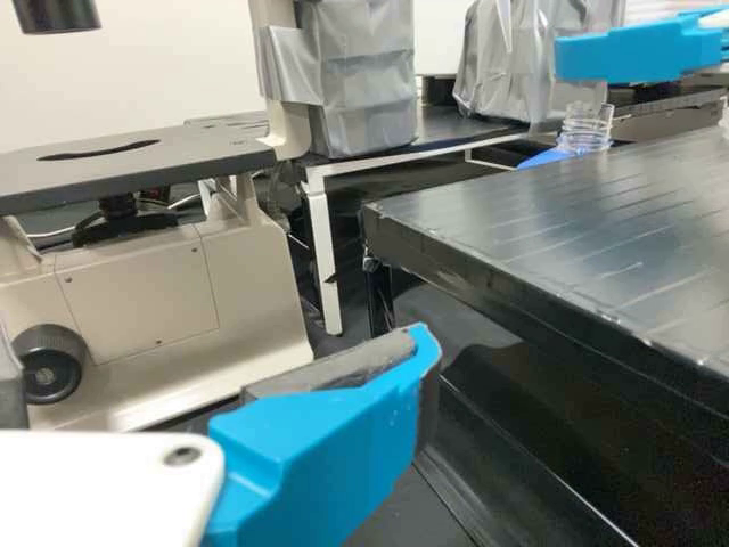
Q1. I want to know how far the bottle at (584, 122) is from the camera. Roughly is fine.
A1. 354 millimeters

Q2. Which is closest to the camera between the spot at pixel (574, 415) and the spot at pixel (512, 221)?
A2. the spot at pixel (512, 221)

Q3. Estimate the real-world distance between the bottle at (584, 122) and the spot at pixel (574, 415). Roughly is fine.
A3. 202 millimeters

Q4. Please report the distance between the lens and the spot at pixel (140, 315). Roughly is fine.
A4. 348 millimeters

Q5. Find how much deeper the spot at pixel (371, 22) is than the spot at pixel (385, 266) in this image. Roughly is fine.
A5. 73 millimeters

